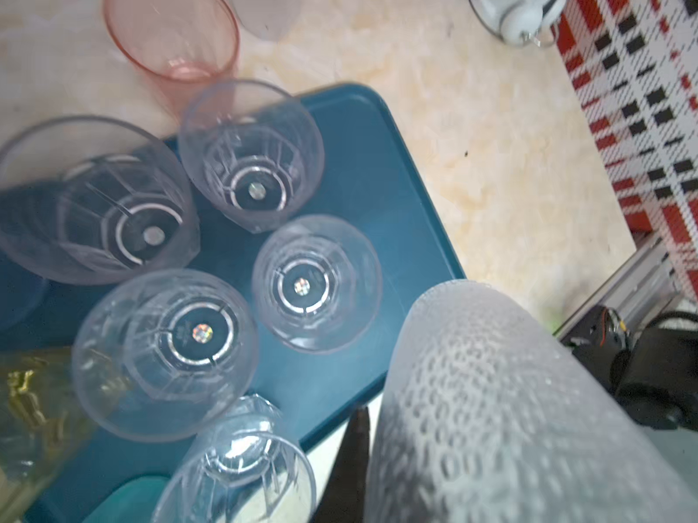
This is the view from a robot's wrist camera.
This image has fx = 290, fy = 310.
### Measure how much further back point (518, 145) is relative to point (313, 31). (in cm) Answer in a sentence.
The gap is 8.1 centimeters.

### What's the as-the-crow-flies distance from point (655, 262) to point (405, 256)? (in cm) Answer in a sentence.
They're about 47.2 centimeters apart.

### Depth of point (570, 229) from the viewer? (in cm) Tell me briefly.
41.1 centimeters, roughly.

